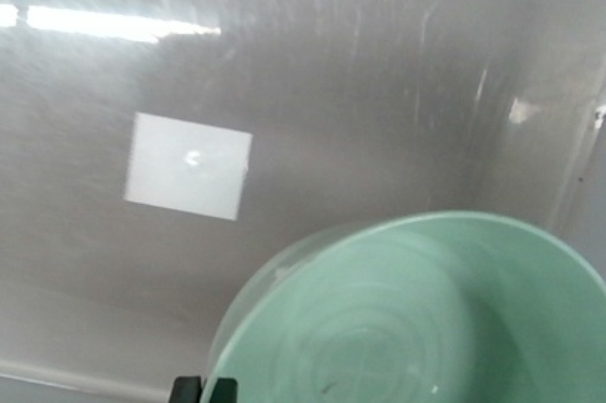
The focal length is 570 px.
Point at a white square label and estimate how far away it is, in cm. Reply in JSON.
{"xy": [186, 166], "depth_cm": 22.9}
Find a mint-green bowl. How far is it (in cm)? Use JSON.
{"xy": [447, 350], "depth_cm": 18.2}
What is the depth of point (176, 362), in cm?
25.2
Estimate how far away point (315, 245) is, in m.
0.15
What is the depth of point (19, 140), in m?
0.23
